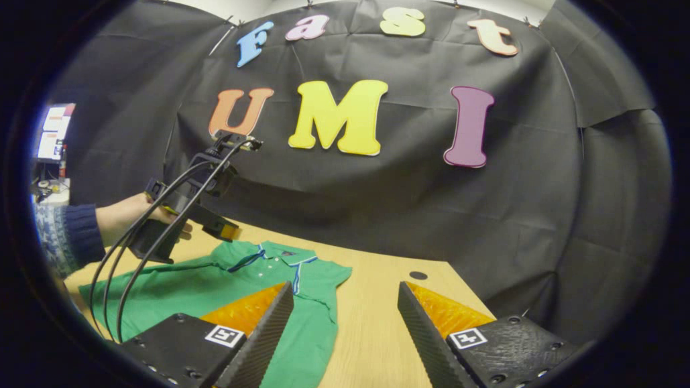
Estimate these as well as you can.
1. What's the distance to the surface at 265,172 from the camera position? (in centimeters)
77.0 cm
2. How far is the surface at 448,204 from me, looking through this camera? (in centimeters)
62.1 cm
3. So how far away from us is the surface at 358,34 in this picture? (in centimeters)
66.6 cm
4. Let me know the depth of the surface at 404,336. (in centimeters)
28.5 cm
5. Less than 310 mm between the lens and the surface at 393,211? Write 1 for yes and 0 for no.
0
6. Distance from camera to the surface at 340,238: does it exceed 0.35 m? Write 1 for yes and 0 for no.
1
